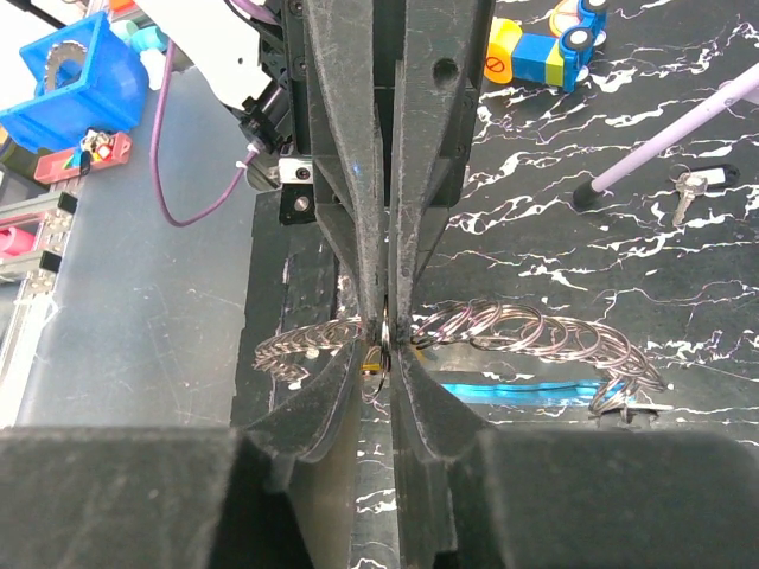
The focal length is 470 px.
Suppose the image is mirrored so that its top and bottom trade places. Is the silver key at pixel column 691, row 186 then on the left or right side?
Right
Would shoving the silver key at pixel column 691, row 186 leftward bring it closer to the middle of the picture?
Yes
